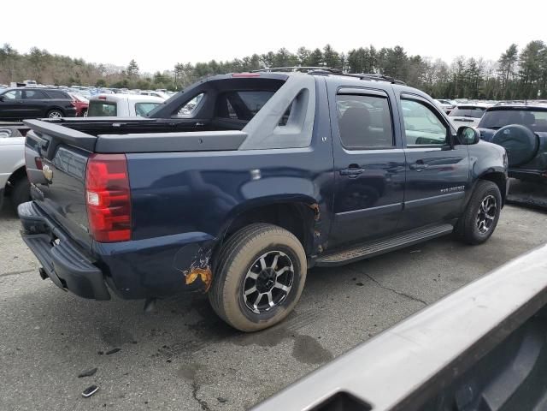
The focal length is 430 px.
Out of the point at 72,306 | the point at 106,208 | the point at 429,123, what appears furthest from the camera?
the point at 429,123

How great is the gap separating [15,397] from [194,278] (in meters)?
1.18

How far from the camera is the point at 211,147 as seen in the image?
2.74 metres

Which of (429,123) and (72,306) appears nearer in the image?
(72,306)

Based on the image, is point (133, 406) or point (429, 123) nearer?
point (133, 406)

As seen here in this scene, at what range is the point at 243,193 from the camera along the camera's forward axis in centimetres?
285

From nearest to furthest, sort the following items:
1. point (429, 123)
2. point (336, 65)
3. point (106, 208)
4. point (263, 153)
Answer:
1. point (106, 208)
2. point (263, 153)
3. point (429, 123)
4. point (336, 65)

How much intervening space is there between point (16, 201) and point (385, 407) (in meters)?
5.85

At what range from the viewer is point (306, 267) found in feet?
11.0

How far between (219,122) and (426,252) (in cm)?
283

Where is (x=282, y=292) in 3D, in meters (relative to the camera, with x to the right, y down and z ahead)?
(0.07, 0.66, 3.28)

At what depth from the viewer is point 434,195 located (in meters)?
4.39

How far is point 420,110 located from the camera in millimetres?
4395

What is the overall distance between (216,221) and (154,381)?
1.05 metres

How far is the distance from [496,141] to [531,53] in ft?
202

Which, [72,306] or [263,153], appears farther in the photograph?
[72,306]

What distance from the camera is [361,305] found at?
146 inches

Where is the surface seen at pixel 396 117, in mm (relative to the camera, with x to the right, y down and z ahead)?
(1132, -809, 3973)

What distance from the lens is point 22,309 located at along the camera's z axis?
3.42 meters

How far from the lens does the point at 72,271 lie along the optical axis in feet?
8.32

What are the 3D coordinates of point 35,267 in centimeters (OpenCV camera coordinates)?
(-236, 62, 427)

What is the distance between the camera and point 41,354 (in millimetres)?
2857

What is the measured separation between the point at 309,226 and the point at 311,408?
8.02 feet
